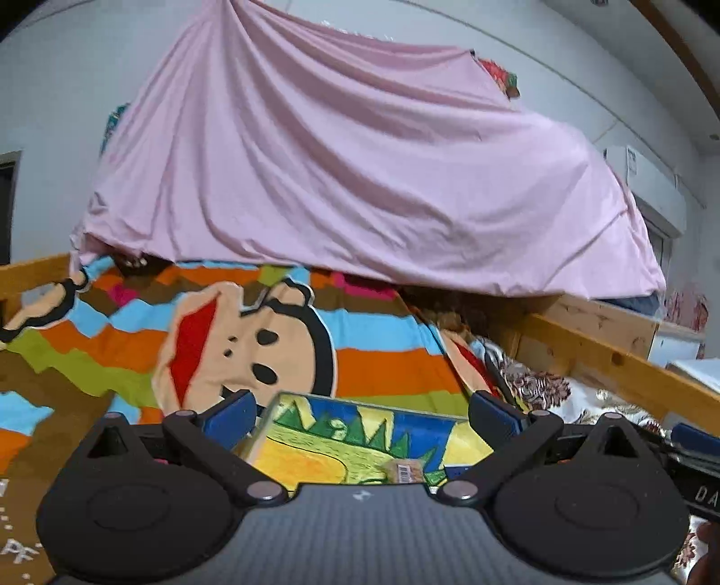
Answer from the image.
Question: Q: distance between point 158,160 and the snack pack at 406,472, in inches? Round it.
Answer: Roughly 34 inches

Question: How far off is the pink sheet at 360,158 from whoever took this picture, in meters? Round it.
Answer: Roughly 0.69 meters

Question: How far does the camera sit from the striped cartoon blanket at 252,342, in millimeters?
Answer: Roughly 507 millimeters

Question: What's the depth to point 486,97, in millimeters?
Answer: Roughly 898 millimeters

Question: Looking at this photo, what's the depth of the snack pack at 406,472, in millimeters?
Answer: Roughly 357 millimeters

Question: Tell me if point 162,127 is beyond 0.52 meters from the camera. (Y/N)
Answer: Y

